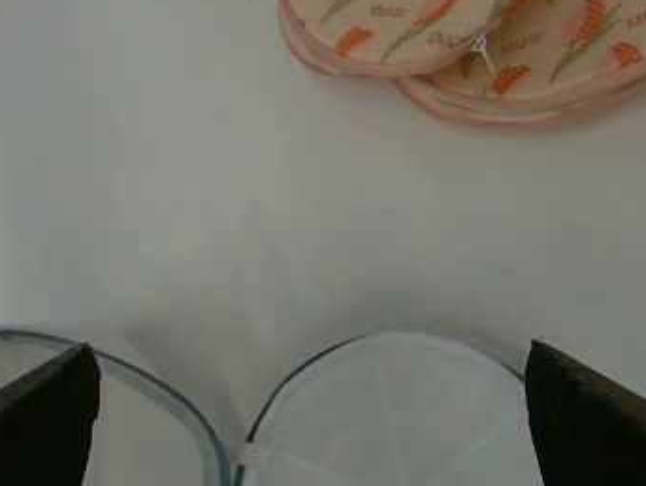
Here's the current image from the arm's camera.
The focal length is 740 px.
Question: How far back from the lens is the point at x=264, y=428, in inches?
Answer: Roughly 15.2 in from the viewpoint.

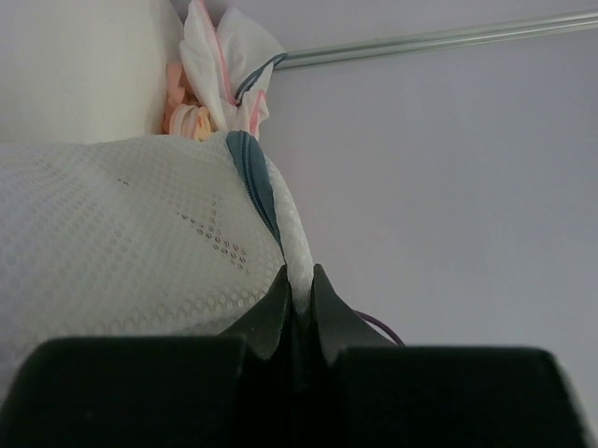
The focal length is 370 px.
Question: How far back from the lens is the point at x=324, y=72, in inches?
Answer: Roughly 31.3 in from the viewpoint.

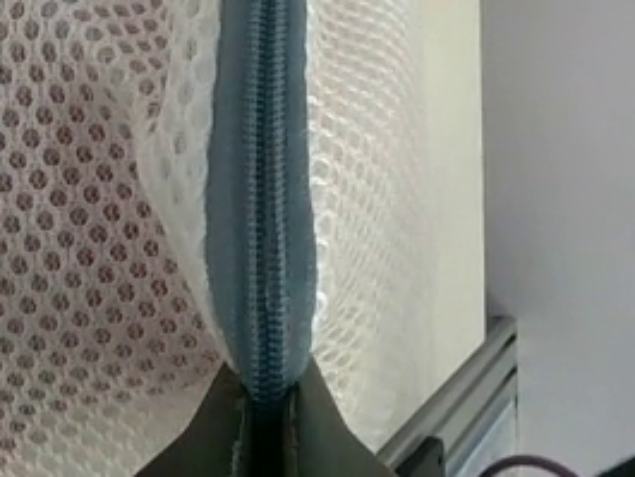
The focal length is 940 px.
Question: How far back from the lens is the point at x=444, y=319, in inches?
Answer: Roughly 25.2 in from the viewpoint.

